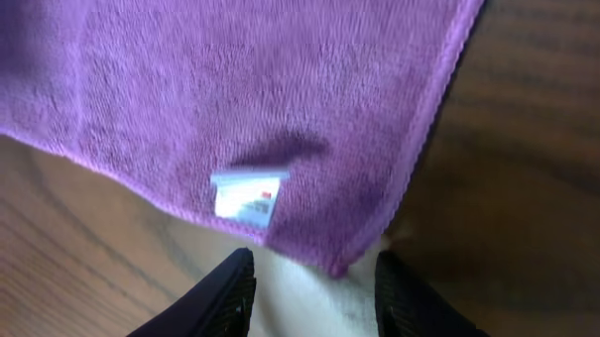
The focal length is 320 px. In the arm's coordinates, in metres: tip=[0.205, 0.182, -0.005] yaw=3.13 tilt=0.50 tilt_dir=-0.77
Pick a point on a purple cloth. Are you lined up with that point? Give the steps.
Purple cloth: at (177, 79)
Where the gripper would land: (315, 273)
Gap right in the image ≈ -0.054 m
Gap up in the image ≈ 0.059 m
Image right, in the arm's axes = (cos(yaw), sin(yaw)) = (cos(3.13), sin(3.13)) = (-1.000, 0.012)
Image up, in the arm's axes = (-sin(yaw), cos(yaw)) = (-0.012, -1.000)
Move = gap right * image right + gap up * image up = -0.054 * (-1.000, 0.012) + 0.059 * (-0.012, -1.000) = (0.053, -0.060) m
New position = tip + move = (0.205, 0.182) + (0.053, -0.060) = (0.258, 0.122) m
Distance to move = sqrt(0.053^2 + (-0.060)^2) = 0.080 m
Lined up (within 0.02 m)? 0.080 >= 0.02, so no
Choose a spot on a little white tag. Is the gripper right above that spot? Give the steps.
Little white tag: at (248, 187)
Where the gripper would land: (315, 273)
Gap right in the image ≈ -0.023 m
Gap up in the image ≈ 0.024 m
Image right, in the arm's axes = (cos(yaw), sin(yaw)) = (cos(3.13), sin(3.13)) = (-1.000, 0.012)
Image up, in the arm's axes = (-sin(yaw), cos(yaw)) = (-0.012, -1.000)
Move = gap right * image right + gap up * image up = -0.023 * (-1.000, 0.012) + 0.024 * (-0.012, -1.000) = (0.023, -0.024) m
New position = tip + move = (0.205, 0.182) + (0.023, -0.024) = (0.228, 0.158) m
Distance to move = sqrt(0.023^2 + (-0.024)^2) = 0.033 m
Lined up (within 0.02 m)? 0.033 >= 0.02, so no
